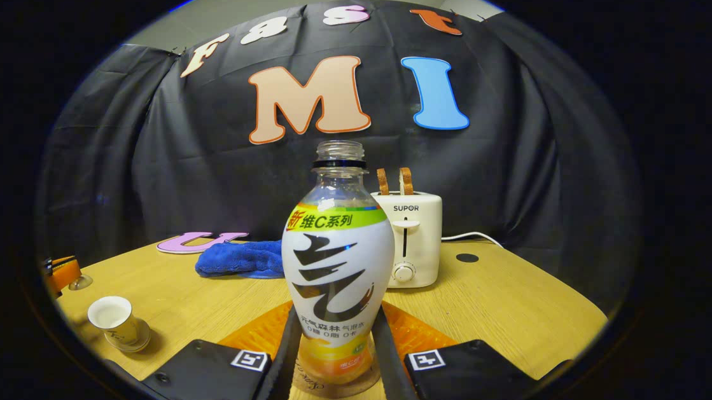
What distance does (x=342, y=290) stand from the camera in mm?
86

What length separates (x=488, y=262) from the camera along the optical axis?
1.200 ft

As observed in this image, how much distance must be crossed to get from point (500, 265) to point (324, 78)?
74.7 centimetres

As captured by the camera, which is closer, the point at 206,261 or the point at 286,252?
the point at 286,252

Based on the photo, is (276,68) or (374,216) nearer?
(374,216)

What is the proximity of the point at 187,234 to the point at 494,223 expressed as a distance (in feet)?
3.781

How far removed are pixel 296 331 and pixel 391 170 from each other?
0.510 meters

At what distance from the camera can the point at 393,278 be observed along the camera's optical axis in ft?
0.943

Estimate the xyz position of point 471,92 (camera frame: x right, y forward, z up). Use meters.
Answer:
(0.349, 0.457, 0.369)

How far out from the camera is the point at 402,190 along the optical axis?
404mm

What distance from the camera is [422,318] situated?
21.1 centimetres

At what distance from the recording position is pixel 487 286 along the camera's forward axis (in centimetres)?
26.5

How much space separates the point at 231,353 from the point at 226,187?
715 millimetres

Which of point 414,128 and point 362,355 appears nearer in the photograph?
point 362,355

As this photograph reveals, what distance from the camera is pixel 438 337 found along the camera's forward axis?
7.9 cm

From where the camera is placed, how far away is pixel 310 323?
9.1cm

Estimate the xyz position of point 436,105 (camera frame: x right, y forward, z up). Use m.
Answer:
(0.233, 0.493, 0.308)

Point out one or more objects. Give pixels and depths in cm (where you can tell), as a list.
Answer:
- round coaster (314,383)
- clear plastic water bottle (337,261)
- open ceramic teacup (113,322)
- wood-grain table (504,306)
- cloth (237,260): 32.1 cm
- toaster (410,239): 28.6 cm
